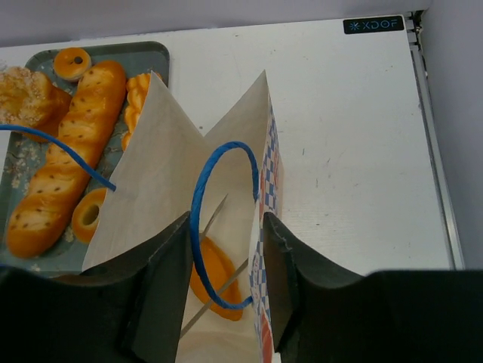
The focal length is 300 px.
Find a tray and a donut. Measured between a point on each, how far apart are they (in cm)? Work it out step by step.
Tray: at (143, 57), depth ≈ 58.8 cm
Donut: at (72, 62), depth ≈ 56.3 cm
Difference in the image plane ≈ 13.0 cm
Depth difference = 58.8 - 56.3 = 2.5 cm
Straight-line distance = sqrt(difference in the image plane^2 + depth difference^2) = sqrt(13.0^2 + 2.5^2) = 13.2 cm
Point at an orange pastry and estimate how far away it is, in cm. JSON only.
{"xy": [220, 268], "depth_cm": 42.7}
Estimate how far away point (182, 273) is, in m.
0.11
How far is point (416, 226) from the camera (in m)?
0.46
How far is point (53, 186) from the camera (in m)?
0.48
